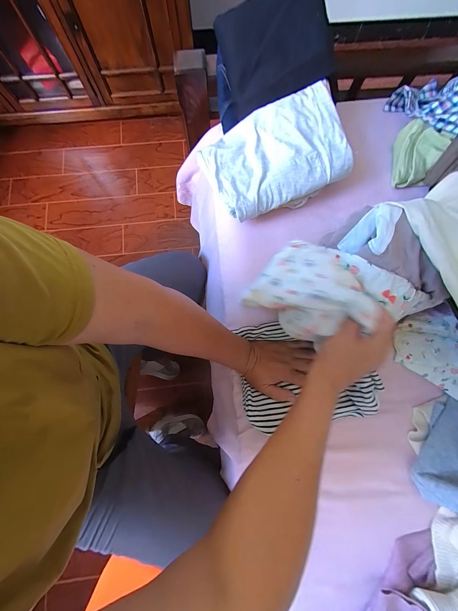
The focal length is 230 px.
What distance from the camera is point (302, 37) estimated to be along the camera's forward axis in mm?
378

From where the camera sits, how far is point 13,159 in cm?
124.8

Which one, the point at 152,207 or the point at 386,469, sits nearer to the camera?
the point at 386,469

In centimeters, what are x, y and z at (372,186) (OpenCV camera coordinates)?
(29.0, -24.1, 47.6)

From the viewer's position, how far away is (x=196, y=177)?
2.236 feet

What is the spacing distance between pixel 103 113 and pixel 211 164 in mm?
1168

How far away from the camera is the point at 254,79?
17.01 inches

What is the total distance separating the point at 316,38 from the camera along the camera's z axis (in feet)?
1.202

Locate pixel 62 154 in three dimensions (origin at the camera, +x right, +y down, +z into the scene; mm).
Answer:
(-902, -819, 1274)

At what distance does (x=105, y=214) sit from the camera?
1144mm

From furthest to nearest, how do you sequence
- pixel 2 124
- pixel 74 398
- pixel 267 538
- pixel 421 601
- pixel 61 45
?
pixel 2 124, pixel 61 45, pixel 421 601, pixel 74 398, pixel 267 538

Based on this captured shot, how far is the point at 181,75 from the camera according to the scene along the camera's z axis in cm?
52.4

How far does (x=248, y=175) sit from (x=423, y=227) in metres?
0.283

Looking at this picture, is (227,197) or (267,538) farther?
(227,197)

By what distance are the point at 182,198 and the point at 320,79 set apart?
0.500m

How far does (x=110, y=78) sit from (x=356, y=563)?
177.6 centimetres

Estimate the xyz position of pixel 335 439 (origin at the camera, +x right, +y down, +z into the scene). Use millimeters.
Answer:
(174, 218, 384)

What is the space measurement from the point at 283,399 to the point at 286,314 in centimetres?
14.4

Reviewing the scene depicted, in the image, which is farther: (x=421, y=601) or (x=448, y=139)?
(x=448, y=139)

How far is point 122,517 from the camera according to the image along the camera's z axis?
386mm

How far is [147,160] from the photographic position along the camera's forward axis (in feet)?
4.066

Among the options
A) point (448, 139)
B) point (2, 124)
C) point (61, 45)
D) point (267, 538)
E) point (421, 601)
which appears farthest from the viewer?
point (2, 124)

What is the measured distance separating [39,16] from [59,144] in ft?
1.516
